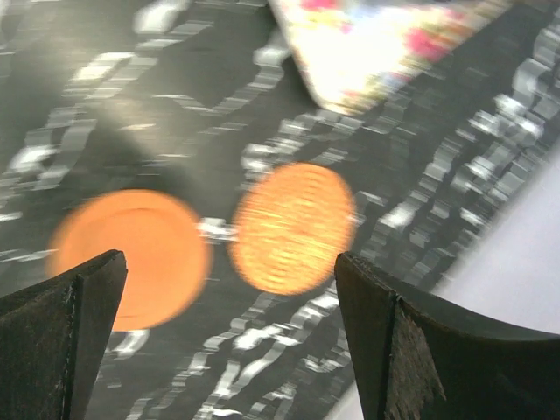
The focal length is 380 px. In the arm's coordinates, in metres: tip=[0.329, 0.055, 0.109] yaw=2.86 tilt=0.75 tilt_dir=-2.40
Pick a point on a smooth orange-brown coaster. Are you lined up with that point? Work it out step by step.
Smooth orange-brown coaster: at (139, 222)
Where the gripper would land, going straight down: (167, 209)
Error right in the picture ≈ -0.018 m
Error up in the picture ≈ -0.005 m
Picture right, in the arm's axes = (cos(yaw), sin(yaw)) = (cos(2.86), sin(2.86)) = (-0.961, 0.278)
Picture up, in the arm's axes = (-sin(yaw), cos(yaw)) = (-0.278, -0.961)
Move = error right * picture right + error up * picture up = -0.018 * (-0.961, 0.278) + (-0.005) * (-0.278, -0.961) = (0.019, 0.000) m
Goal = tip + move = (0.329, 0.055) + (0.019, 0.000) = (0.348, 0.055) m
Length of the move = sqrt(0.019^2 + 0.000^2) = 0.019 m
Lined up (within 0.02 m)? 0.019 < 0.02, so yes
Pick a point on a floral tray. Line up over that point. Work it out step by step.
Floral tray: at (366, 43)
Where the gripper would land, going straight down: (167, 209)
Error right in the picture ≈ 0.143 m
Error up in the picture ≈ 0.103 m
Picture right, in the arm's axes = (cos(yaw), sin(yaw)) = (cos(2.86), sin(2.86)) = (-0.961, 0.278)
Picture up, in the arm's axes = (-sin(yaw), cos(yaw)) = (-0.278, -0.961)
Move = error right * picture right + error up * picture up = 0.143 * (-0.961, 0.278) + 0.103 * (-0.278, -0.961) = (-0.166, -0.059) m
Goal = tip + move = (0.329, 0.055) + (-0.166, -0.059) = (0.163, -0.004) m
Length of the move = sqrt((-0.166)^2 + (-0.059)^2) = 0.176 m
Already lined up (within 0.02 m)? 0.176 >= 0.02, so no
